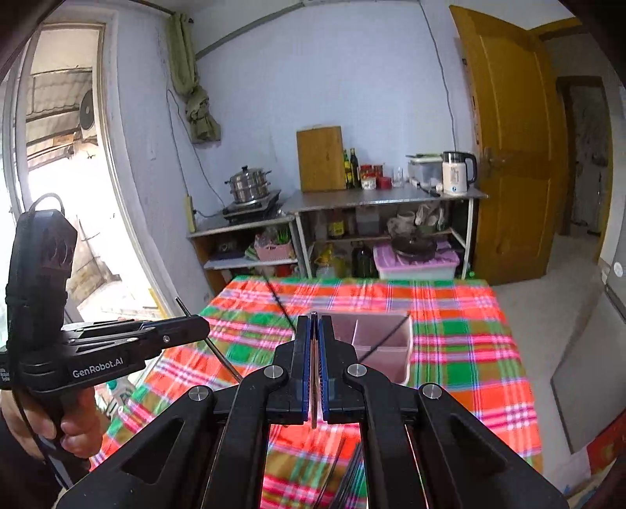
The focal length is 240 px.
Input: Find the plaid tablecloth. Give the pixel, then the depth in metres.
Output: 470,333, 0.37 meters
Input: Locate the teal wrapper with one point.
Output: I can't spot any teal wrapper.
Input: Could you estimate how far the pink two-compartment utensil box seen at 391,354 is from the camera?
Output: Its depth is about 0.27 meters.
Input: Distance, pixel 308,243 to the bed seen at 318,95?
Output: I can't find the bed in this picture.
